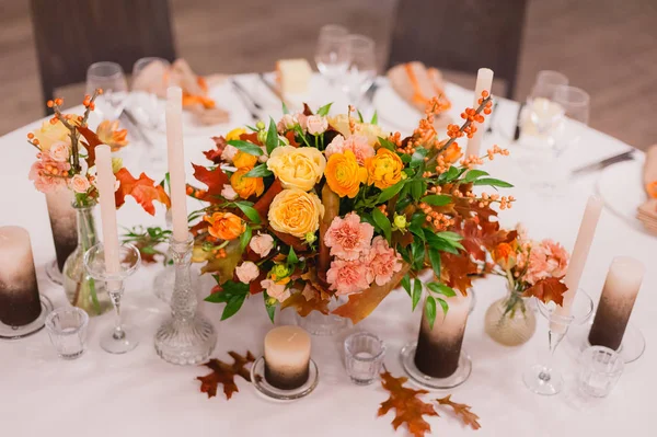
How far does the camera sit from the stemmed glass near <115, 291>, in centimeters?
162.1 centimeters
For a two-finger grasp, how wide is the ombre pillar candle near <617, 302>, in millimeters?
49 millimeters
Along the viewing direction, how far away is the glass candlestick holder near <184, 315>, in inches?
65.4 inches
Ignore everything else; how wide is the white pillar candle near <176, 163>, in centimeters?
1.9 centimeters
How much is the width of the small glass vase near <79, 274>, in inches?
2.5 inches
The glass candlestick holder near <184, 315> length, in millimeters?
170 millimeters
